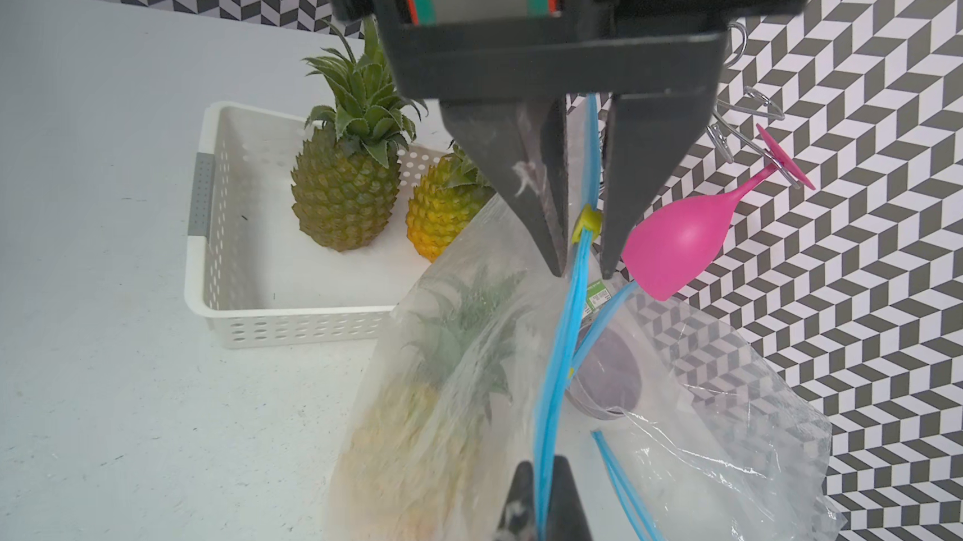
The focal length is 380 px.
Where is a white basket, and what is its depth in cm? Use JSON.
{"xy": [275, 289], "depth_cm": 37.8}
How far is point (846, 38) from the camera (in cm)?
40.5
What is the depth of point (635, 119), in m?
0.08
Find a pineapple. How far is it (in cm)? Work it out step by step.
Pixel: (346, 161)
Endpoints: (312, 129), (409, 140)
Size in the image = √((409 - 312)² + (140 - 129)²) = 98 px
Actual size ≈ 9.1 cm
Depth = focal length × actual size / size in the image = 380 × 9.1 / 98 = 35.3 cm
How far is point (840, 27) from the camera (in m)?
0.41
